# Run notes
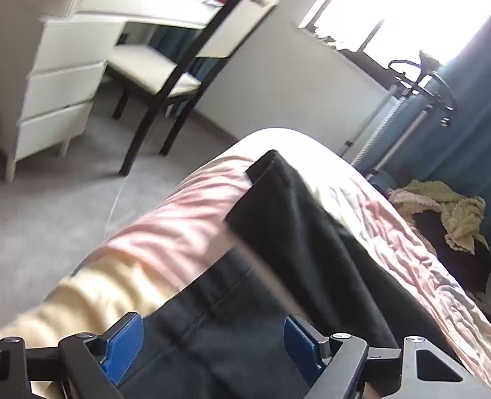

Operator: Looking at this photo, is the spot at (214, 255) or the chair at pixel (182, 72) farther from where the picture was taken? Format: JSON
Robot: {"result": "chair at pixel (182, 72)"}
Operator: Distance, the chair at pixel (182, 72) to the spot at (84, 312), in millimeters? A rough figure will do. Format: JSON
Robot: {"result_mm": 989}
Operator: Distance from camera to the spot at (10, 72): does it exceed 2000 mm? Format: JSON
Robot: {"result": false}
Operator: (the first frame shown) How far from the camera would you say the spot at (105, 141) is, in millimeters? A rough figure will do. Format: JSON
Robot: {"result_mm": 1397}
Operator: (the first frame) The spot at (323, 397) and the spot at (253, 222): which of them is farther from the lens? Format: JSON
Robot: {"result": "spot at (253, 222)"}
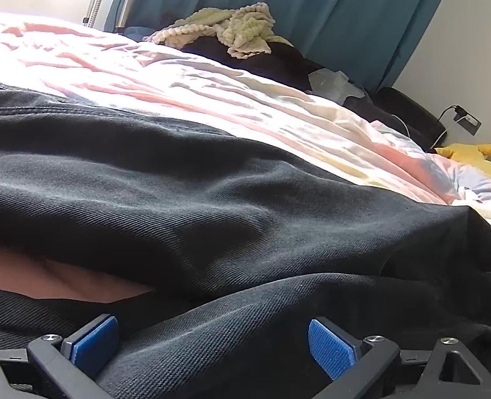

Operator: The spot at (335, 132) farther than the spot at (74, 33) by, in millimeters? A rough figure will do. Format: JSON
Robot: {"result_mm": 151}
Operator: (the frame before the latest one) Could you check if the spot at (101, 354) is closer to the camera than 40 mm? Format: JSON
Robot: {"result": false}
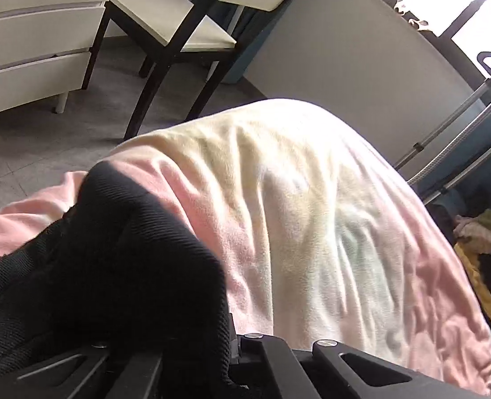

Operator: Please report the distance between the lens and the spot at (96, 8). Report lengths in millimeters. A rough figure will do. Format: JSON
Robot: {"result_mm": 731}
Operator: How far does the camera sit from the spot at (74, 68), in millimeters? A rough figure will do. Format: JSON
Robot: {"result_mm": 855}
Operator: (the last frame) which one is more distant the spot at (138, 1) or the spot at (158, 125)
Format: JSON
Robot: {"result": "spot at (158, 125)"}
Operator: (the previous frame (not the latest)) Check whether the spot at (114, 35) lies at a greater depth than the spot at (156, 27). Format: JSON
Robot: {"result": false}
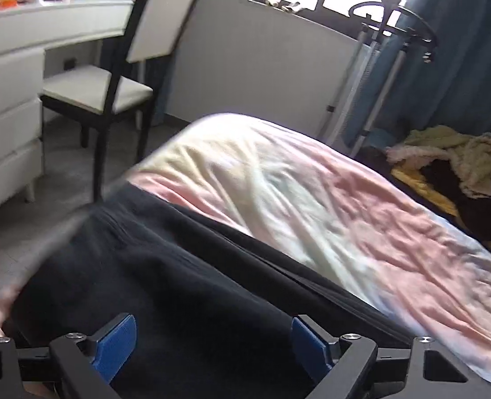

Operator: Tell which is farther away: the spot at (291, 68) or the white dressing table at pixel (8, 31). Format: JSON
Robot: {"result": "spot at (291, 68)"}
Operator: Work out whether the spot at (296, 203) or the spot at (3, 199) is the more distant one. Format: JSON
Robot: {"result": "spot at (3, 199)"}
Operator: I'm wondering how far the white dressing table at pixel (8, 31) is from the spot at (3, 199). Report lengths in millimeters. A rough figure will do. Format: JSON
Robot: {"result_mm": 554}
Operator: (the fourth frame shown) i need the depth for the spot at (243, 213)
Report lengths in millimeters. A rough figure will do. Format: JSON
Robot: {"result_mm": 396}
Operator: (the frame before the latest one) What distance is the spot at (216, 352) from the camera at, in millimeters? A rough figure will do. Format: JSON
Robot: {"result_mm": 93}
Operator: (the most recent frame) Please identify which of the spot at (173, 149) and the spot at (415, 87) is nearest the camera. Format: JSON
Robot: {"result": "spot at (173, 149)"}
